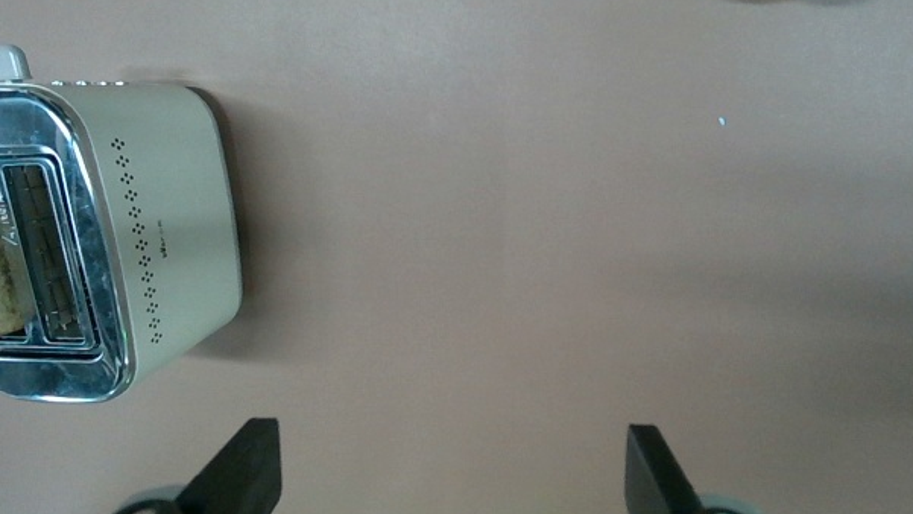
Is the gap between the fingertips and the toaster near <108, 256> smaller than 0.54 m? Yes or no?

yes

